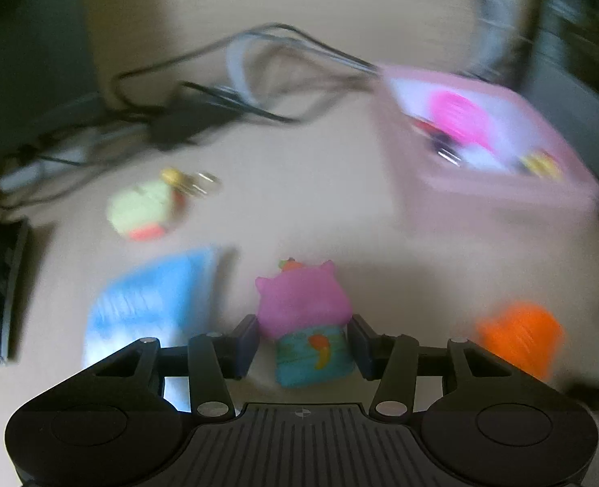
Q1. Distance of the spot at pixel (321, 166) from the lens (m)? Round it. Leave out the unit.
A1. 0.27

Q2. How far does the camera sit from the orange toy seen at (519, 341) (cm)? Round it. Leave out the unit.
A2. 14

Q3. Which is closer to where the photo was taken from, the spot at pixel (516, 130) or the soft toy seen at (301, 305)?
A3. soft toy seen at (301, 305)

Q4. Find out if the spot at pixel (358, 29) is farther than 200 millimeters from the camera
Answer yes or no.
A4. yes

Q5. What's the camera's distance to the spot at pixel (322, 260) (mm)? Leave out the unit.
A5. 209

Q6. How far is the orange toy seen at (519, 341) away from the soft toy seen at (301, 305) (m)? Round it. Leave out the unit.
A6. 0.14

